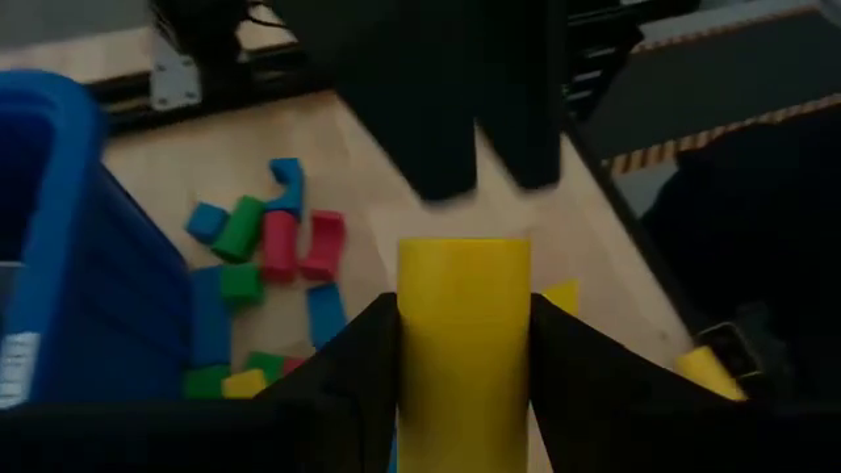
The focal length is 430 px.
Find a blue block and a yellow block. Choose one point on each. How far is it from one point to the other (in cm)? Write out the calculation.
Blue block: pixel (208, 217), depth ~ 39.7 cm
Yellow block: pixel (463, 276), depth ~ 8.4 cm
Gap across the image ~ 21.2 cm
Depth gap = 39.7 - 8.4 = 31.3 cm
Distance = sqrt(gap across the image**2 + depth gap**2) = sqrt(21.2**2 + 31.3**2) = 37.8 cm
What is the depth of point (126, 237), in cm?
27.8
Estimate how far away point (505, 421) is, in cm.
8.6
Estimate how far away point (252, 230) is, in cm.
40.0
